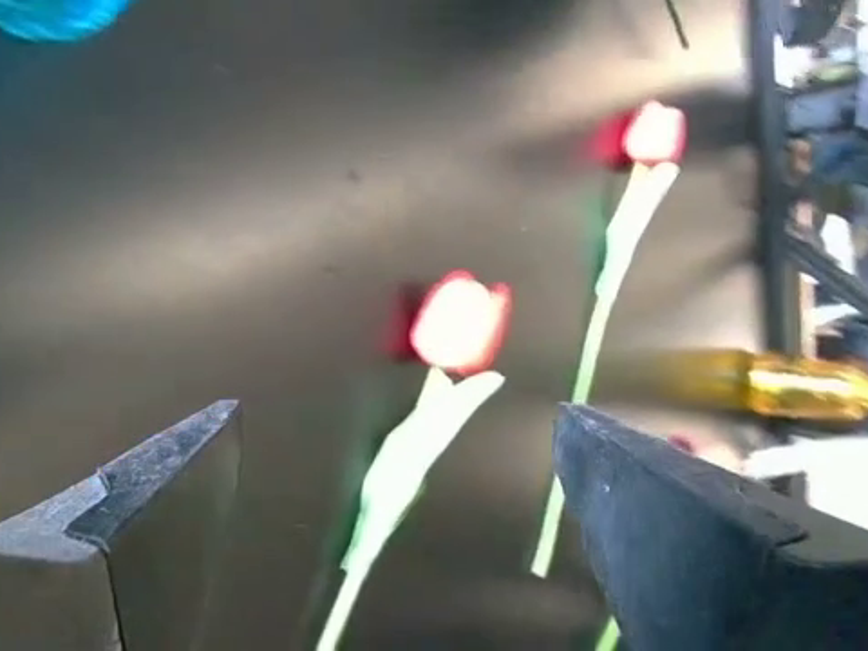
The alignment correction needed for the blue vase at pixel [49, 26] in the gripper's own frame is 10.0 centimeters left and 8.2 centimeters up.
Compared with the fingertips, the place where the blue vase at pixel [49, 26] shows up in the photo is higher.
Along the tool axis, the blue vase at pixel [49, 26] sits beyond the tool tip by 9.6 centimeters.
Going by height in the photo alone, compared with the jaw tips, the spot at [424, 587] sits lower.
